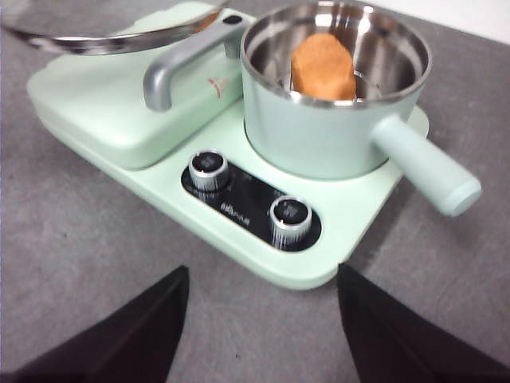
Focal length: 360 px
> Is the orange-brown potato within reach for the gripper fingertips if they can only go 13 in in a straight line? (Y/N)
Y.
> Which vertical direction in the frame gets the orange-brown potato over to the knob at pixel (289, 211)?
Down.
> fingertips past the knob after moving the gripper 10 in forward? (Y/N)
Y.
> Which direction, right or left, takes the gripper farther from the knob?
Left.
